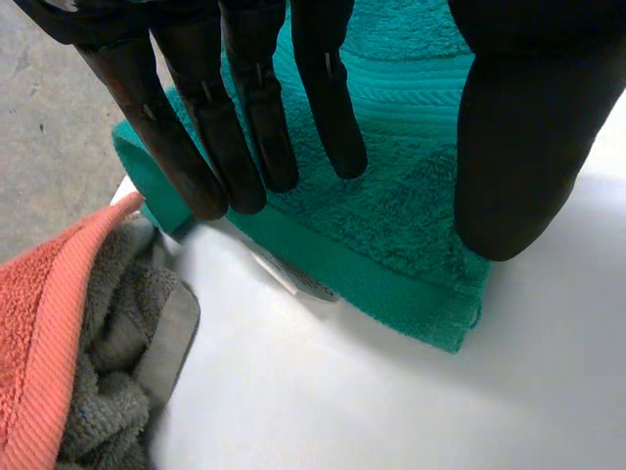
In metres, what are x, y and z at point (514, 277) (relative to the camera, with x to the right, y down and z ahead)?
(0.057, 0.011, 0.109)

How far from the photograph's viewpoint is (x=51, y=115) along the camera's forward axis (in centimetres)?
43.1

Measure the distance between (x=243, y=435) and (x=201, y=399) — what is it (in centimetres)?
3.6

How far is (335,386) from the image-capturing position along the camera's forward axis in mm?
129

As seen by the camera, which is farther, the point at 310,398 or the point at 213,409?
the point at 213,409

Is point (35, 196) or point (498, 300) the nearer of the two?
point (498, 300)

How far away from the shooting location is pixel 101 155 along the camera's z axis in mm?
470

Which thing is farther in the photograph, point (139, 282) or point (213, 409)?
point (139, 282)

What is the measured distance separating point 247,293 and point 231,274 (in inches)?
0.86

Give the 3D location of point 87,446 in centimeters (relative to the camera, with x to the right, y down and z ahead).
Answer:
(-8.8, 8.1, 14.8)

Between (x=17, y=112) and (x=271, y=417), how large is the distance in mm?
455

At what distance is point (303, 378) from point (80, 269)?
104 millimetres

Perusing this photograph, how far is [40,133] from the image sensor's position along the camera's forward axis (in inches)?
16.85

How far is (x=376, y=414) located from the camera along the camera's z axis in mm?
115

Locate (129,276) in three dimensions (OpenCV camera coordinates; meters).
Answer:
(-0.100, 0.021, 0.208)

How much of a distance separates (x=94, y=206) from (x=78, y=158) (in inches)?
2.36

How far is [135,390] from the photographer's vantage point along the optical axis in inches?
7.05

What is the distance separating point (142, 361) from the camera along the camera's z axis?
195 millimetres

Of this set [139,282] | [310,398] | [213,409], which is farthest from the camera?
[139,282]

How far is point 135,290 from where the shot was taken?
206 millimetres

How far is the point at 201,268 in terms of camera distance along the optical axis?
0.747 feet

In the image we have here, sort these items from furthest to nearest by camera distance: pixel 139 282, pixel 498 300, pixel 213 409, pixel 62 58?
pixel 62 58, pixel 139 282, pixel 213 409, pixel 498 300

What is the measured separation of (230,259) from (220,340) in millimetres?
46
